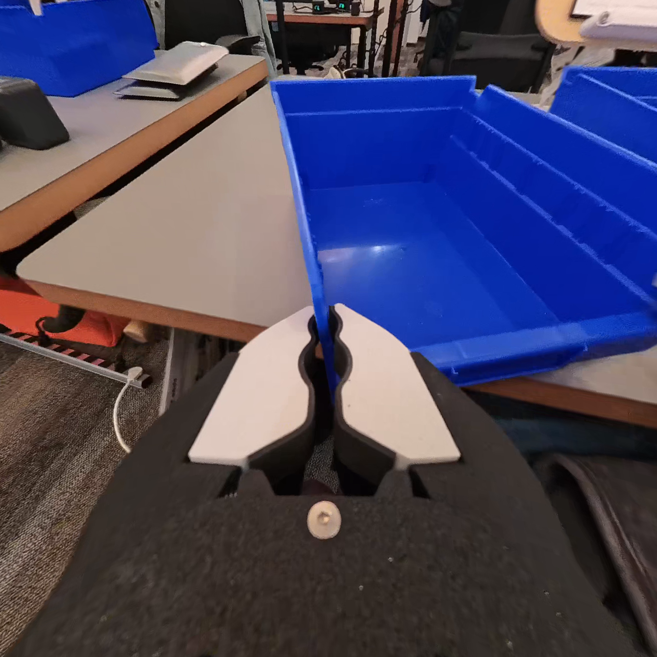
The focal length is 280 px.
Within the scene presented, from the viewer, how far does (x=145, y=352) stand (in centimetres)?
106.0

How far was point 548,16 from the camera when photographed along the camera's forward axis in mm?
361

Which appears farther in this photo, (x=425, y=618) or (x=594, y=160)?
(x=594, y=160)

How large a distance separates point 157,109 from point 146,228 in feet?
0.952

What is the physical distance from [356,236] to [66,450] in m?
1.091

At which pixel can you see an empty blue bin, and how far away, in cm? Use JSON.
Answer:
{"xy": [373, 96], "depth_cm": 27.7}

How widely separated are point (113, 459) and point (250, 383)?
1.029 m

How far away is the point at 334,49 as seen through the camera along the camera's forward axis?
2310 millimetres

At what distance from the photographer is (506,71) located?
50.65 inches

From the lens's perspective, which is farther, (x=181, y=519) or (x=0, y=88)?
(x=0, y=88)

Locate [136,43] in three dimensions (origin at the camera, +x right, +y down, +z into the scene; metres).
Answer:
(-0.389, -0.576, 0.558)

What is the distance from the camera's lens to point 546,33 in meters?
0.367

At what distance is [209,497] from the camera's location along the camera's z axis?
0.183ft

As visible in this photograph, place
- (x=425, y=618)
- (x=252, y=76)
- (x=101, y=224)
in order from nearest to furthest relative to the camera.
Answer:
(x=425, y=618) < (x=101, y=224) < (x=252, y=76)

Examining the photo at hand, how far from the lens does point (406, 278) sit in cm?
24.5

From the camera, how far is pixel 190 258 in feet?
0.864

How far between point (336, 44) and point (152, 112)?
2.351m

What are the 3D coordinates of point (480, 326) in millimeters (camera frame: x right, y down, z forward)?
(118, -2, 214)
